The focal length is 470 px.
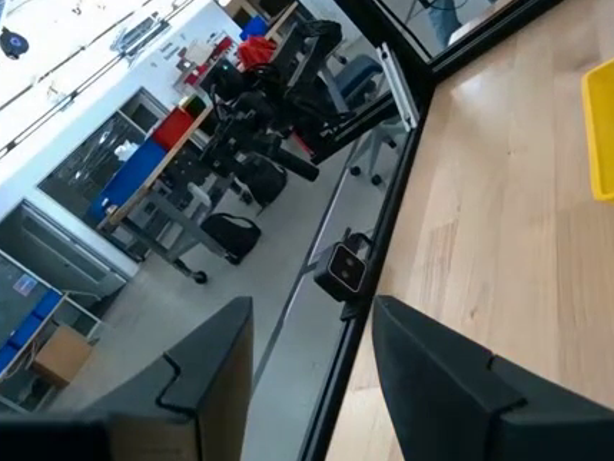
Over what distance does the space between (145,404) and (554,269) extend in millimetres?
344

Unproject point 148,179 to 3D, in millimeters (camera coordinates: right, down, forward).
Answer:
(-1215, -387, 3470)

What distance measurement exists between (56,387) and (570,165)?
15.923 feet

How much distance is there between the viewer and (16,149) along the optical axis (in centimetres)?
432.3

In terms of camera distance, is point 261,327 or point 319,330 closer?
point 319,330

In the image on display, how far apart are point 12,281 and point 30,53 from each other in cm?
223.5

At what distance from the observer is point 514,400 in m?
0.06

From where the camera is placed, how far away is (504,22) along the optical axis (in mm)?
680

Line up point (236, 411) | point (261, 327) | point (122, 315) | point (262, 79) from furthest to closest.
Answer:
point (122, 315) → point (261, 327) → point (262, 79) → point (236, 411)

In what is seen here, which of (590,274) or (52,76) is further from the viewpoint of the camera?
(52,76)

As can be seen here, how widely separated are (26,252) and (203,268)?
1.77 metres

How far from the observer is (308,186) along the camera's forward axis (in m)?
3.85

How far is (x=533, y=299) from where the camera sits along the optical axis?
0.34 meters

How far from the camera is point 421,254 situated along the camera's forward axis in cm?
47.7

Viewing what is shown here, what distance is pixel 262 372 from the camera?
91.63 inches

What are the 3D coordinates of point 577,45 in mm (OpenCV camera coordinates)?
(295, -202, 530)

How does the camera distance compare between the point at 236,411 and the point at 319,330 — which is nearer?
the point at 236,411

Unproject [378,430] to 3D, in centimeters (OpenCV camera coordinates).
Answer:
(5.4, 15.3, 35.7)

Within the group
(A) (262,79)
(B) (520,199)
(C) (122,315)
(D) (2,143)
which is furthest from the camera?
(C) (122,315)

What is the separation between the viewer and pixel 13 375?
158.68 inches

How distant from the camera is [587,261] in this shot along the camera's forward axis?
0.33 m

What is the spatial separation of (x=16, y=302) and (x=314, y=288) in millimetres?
3313

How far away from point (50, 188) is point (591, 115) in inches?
197.37
